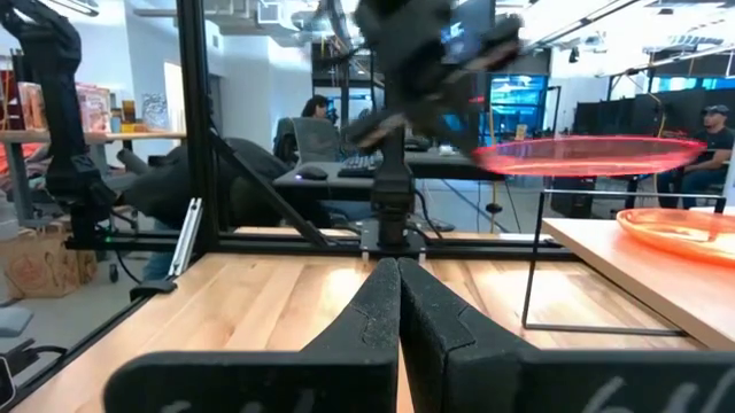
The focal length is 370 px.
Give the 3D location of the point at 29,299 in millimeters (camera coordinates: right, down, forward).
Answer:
(-1966, 534, 2155)

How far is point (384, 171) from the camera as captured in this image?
67.9 centimetres

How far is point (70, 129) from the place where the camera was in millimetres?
657

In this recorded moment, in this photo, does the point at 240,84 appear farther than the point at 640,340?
Yes

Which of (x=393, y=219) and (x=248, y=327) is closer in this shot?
(x=248, y=327)

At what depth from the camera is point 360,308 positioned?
73 millimetres

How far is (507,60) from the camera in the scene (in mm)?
340

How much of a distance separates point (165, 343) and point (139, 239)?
383mm

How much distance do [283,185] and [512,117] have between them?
4.23 metres

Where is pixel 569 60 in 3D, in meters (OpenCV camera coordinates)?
(2.484, -1.809, 4.469)

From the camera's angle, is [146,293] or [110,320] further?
[146,293]

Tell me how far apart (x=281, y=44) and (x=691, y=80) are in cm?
494.5

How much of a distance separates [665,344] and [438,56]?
439 millimetres

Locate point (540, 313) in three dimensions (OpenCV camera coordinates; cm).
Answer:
(24.5, 14.6, 51.4)

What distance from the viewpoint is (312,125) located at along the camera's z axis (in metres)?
2.63

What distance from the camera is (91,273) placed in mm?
2418

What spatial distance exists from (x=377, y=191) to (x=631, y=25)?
16.984 ft

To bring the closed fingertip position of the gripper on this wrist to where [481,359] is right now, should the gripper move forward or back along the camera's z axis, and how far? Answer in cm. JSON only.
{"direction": "back", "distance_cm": 5.9}

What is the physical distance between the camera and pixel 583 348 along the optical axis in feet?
1.43

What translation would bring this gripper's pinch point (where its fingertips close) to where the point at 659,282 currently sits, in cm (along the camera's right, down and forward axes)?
(20.6, 3.6, 16.0)

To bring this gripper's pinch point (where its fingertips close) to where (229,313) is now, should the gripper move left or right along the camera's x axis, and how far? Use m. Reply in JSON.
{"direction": "left", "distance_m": 0.193}

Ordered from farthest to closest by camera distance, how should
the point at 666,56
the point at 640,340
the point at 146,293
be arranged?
1. the point at 666,56
2. the point at 146,293
3. the point at 640,340

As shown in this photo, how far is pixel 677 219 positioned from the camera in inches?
15.39

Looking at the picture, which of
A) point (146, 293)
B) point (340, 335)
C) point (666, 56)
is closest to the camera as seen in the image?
point (340, 335)

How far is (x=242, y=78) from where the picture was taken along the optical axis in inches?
192.99

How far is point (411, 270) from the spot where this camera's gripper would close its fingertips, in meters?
0.01

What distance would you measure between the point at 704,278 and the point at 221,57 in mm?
5447
